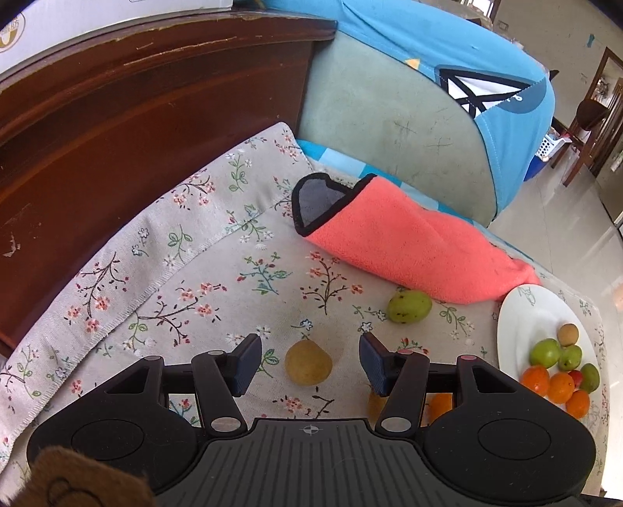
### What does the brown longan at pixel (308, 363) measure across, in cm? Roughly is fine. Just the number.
3

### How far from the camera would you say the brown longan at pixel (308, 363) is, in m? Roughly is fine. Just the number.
0.17

